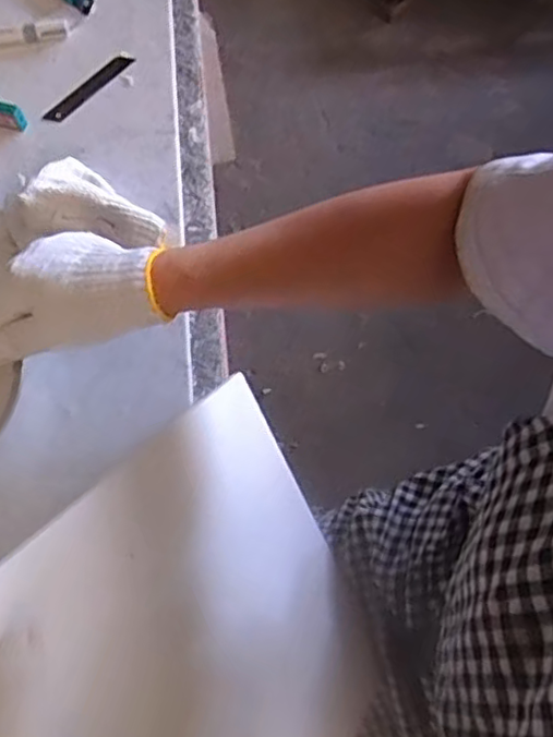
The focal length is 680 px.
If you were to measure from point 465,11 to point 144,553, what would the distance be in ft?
5.636

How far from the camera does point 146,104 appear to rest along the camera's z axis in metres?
0.640

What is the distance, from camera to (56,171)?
572 millimetres

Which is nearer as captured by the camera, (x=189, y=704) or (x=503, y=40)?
(x=189, y=704)

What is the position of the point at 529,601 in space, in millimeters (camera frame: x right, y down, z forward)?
(105, 97, 280)

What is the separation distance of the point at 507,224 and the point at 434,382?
40.78 inches

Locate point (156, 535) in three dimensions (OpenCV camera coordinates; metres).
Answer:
(-0.079, 0.110, 0.430)

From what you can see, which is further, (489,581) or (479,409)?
(479,409)

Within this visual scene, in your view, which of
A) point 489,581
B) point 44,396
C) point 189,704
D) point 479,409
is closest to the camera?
point 489,581

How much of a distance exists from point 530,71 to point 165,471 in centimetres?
167.0

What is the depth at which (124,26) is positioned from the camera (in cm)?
67.2

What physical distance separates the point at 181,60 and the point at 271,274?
0.353m

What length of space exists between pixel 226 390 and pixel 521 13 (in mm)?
1613

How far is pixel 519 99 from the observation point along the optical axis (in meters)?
1.716

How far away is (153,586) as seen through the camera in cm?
41.2

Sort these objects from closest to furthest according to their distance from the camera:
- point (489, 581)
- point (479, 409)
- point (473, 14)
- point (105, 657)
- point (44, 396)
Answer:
point (489, 581) < point (105, 657) < point (44, 396) < point (479, 409) < point (473, 14)

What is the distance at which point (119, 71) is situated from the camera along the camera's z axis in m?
0.651

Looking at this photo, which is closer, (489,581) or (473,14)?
(489,581)

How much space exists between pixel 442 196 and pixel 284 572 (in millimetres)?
308

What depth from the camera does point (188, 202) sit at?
60.7 cm

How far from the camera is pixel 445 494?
559 mm

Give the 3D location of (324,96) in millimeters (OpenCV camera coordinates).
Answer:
(110, -638, 1652)

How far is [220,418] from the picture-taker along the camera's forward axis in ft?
1.734
